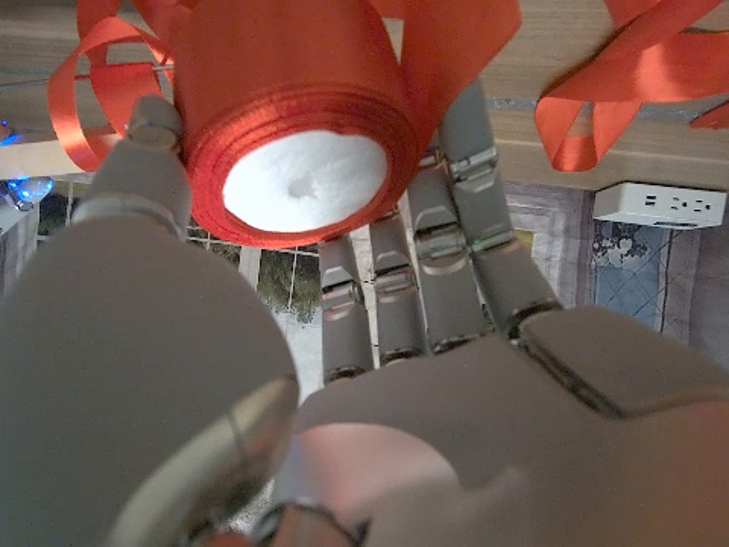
Estimate, in the real 3D scene, the distance from the surface at (x=606, y=252) to the surface at (x=586, y=248).
Answer: Roughly 0.033 m
Estimate, in the real 3D scene, the distance from the surface at (x=316, y=336) to the surface at (x=514, y=146).
Answer: Roughly 0.433 m
Estimate, in the real 3D scene, the distance from the surface at (x=37, y=219) to the surface at (x=37, y=117).
Answer: Roughly 0.223 m
Find the distance between the surface at (x=316, y=336) and the camera.
Answer: Roughly 0.648 m
What is the range offset of the surface at (x=37, y=117) behind the surface at (x=514, y=146)?
Answer: Roughly 0.111 m
